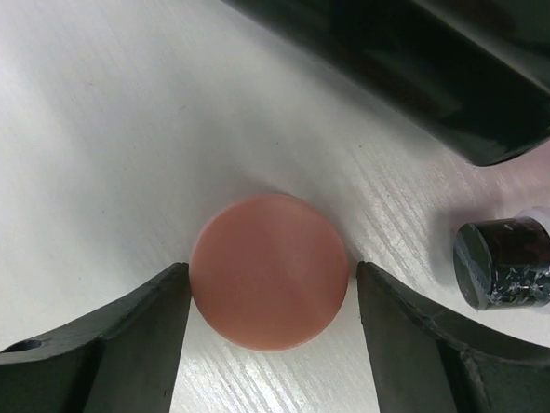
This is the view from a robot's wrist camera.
Should a planner that only sees the left half of the picture be able to grasp the black box at (x=405, y=65)?
no
Suppose a half-photo thumbnail must exclude the part of the black box at (x=405, y=65). Which half, right or left, should it show?
left
